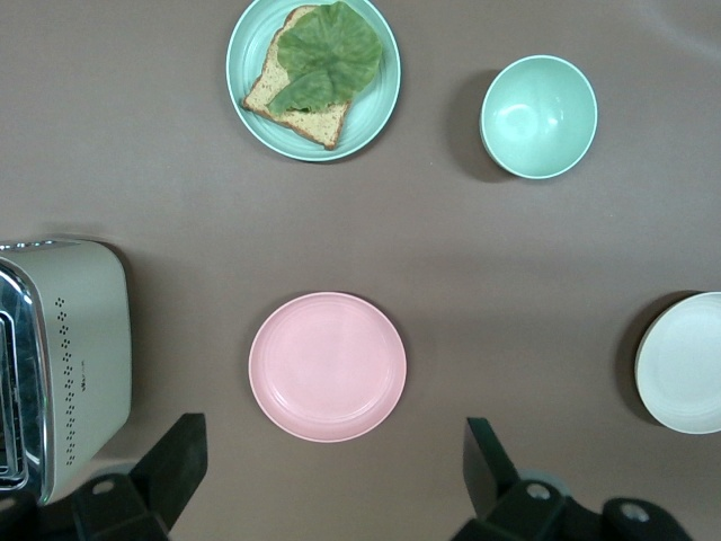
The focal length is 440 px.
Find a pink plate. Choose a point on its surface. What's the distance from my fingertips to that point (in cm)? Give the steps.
Where the fingertips would meet: at (336, 440), depth ~ 16.4 cm
Pink plate: at (326, 367), depth ~ 57.3 cm
Ahead = object depth - fingertip depth = 57.3 - 16.4 = 40.9 cm
Right of the fingertips ~ -3.9 cm
Down from the fingertips ~ 5.9 cm
Total distance = sqrt(ahead**2 + right**2 + down**2) = sqrt(40.9**2 + (-3.9)**2 + 5.9**2) = 41.5 cm
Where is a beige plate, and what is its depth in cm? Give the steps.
Location: (683, 363)
Edges: (677, 302), (677, 431)
Span in the image = 431 - 302 = 129 px
Physical span ~ 17.9 cm
Depth = focal length * physical span / span in the image = 440 * 17.9 / 129 = 61.1 cm
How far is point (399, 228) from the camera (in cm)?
55.5
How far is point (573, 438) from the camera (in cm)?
60.9
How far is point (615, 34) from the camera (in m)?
0.536
